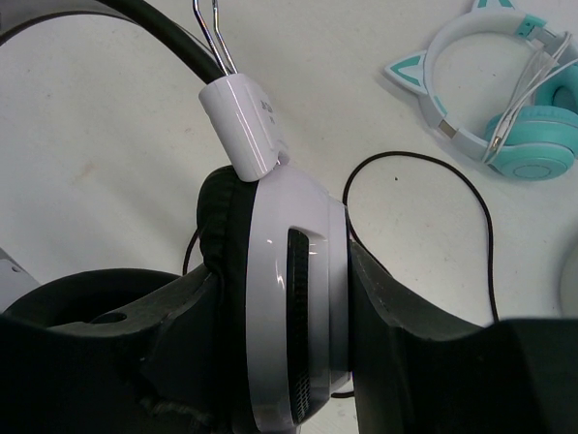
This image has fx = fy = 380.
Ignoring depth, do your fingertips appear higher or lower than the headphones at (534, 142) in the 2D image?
lower

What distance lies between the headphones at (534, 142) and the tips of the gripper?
29.8 cm

